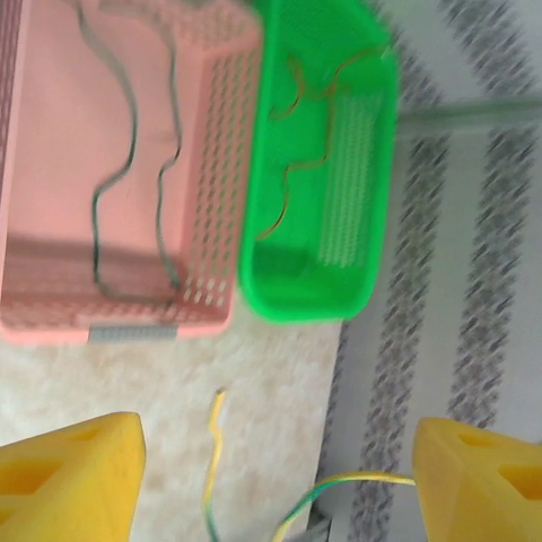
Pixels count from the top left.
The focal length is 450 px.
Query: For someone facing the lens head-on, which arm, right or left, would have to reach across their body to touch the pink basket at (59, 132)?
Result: left
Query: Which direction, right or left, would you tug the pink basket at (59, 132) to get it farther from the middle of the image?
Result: left
